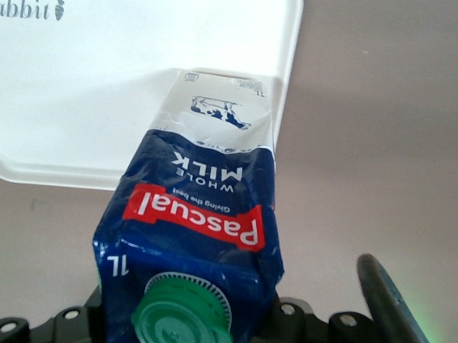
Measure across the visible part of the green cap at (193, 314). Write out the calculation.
Real size ≈ 3.3 cm
Edge pixels: (132, 314), (229, 314)
Size in pixels = 229 - 132 = 97 px
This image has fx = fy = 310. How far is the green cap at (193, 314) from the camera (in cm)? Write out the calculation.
Depth = focal length × real size / size in pixels = 310 × 3.3 / 97 = 10.5 cm
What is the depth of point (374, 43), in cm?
26.2
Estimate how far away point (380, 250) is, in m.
0.393
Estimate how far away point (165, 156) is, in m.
0.154
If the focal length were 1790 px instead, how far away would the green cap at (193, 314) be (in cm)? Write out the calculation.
Depth = focal length × real size / size in pixels = 1790 × 3.3 / 97 = 60.9 cm
